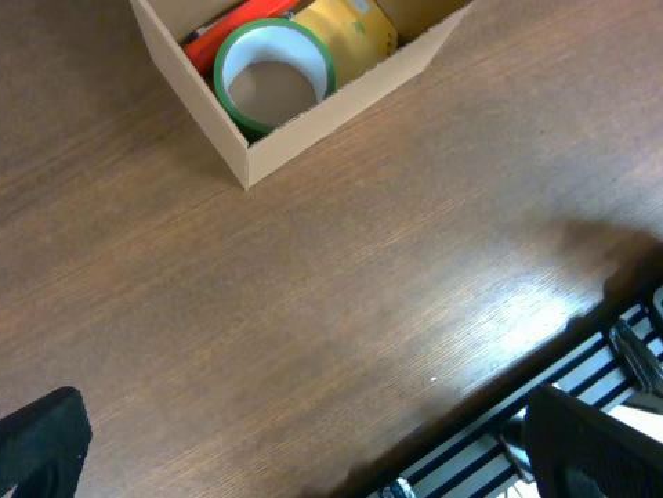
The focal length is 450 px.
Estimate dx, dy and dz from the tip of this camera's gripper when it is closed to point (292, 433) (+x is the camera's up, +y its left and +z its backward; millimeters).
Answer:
(-111, 26, -256)

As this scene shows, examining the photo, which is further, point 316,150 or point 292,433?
point 316,150

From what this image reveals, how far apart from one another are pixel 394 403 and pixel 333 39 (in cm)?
30.5

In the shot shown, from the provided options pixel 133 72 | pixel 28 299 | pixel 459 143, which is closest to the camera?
pixel 28 299

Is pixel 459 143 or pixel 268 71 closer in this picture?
pixel 268 71

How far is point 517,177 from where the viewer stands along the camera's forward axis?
0.41m

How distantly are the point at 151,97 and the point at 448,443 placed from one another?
1.202 ft

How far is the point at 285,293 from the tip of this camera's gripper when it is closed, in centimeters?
26.8

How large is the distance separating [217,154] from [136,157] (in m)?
0.06

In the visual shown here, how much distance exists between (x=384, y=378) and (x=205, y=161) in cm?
23.0

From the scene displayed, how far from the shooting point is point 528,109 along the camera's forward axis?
0.42m

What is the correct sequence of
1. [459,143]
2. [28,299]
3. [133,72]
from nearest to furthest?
[28,299]
[133,72]
[459,143]

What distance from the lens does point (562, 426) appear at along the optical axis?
84 millimetres

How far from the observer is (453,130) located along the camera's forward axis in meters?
0.40

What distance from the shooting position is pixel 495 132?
0.41 metres

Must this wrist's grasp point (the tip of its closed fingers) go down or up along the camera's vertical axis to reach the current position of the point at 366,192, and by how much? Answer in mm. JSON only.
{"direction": "up", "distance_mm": 81}

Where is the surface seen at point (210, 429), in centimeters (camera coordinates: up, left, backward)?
(-13.9, 9.3, -34.0)

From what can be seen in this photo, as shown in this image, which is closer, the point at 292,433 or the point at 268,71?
the point at 292,433

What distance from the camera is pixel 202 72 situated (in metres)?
0.34

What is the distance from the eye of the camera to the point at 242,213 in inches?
14.25

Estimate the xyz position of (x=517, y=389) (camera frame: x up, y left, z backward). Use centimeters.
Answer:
(-11.8, -15.6, -38.1)

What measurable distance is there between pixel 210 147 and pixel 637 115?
402 mm

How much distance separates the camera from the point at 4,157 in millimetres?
333

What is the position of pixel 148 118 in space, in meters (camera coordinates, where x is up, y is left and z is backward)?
(0.106, 0.148, -0.356)

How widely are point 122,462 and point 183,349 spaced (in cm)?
9.3

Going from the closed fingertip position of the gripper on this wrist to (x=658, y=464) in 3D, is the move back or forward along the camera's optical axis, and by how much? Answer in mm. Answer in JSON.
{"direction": "back", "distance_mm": 31}

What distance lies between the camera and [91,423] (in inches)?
12.78
